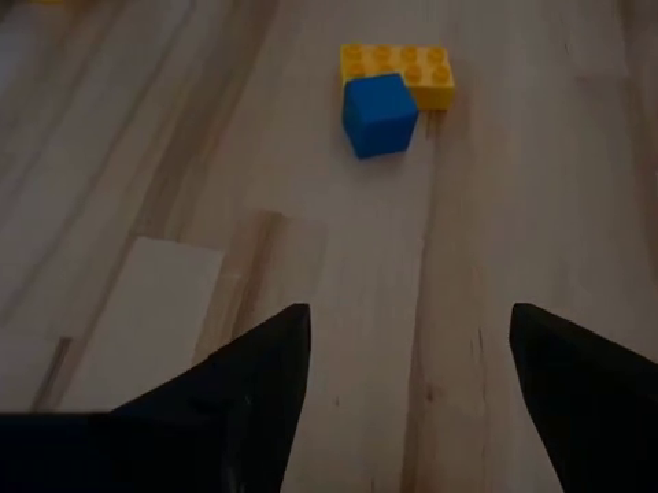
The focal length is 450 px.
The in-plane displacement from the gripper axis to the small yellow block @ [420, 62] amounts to 1 cm right and 7 cm up.
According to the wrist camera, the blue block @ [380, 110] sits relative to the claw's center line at 5 cm up.
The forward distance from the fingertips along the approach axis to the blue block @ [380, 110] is 13 cm.
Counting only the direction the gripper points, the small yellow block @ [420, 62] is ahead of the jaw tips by 18 cm.
